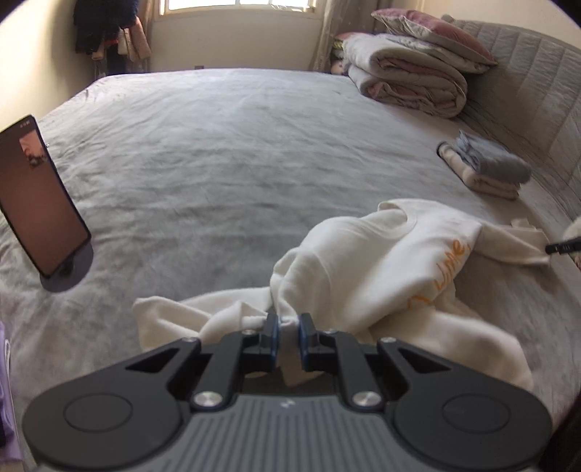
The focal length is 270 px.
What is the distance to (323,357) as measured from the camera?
10.0 cm

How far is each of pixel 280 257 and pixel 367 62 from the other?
1.027 metres

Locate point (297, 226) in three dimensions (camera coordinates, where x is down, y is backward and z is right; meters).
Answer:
(-0.037, -0.339, 0.013)

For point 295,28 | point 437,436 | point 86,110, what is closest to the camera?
point 437,436

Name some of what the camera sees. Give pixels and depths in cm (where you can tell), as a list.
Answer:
- stand (77, 266): 25.8 cm
- grey bedsheet (218, 153): 45.9 cm
- cream sweatshirt (367, 254)

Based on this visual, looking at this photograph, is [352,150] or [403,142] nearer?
[352,150]

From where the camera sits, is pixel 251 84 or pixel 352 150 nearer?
pixel 352 150

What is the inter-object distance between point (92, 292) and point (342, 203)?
347 millimetres

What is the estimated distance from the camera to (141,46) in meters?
1.567

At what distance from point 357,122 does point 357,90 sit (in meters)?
0.553

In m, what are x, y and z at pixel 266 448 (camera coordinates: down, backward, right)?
(0.040, -0.045, -0.004)

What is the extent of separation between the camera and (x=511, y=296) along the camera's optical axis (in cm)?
29.0

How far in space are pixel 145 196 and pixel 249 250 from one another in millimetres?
191

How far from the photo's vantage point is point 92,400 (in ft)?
0.162

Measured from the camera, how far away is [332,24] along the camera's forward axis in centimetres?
164.7

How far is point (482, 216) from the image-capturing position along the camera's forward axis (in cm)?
42.8

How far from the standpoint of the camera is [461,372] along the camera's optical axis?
63mm

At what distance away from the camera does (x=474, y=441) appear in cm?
3.8
